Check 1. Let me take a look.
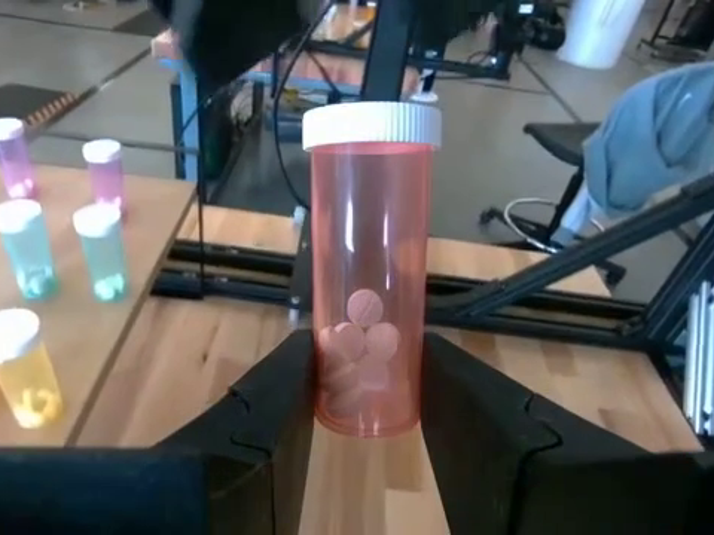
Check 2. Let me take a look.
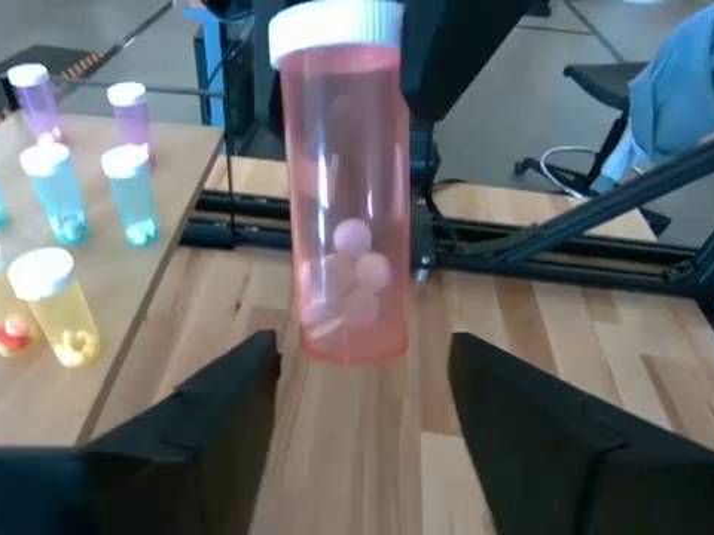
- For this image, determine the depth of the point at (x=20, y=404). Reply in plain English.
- Estimated at 221 mm.
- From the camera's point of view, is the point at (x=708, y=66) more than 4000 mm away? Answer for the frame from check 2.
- no
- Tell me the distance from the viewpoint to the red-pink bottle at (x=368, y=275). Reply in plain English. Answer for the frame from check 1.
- Its depth is about 93 mm.
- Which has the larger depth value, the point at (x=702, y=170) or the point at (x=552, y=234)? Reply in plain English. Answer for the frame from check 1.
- The point at (x=552, y=234) is further away.
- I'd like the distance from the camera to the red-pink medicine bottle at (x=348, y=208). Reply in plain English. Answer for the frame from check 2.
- It's 87 mm away.
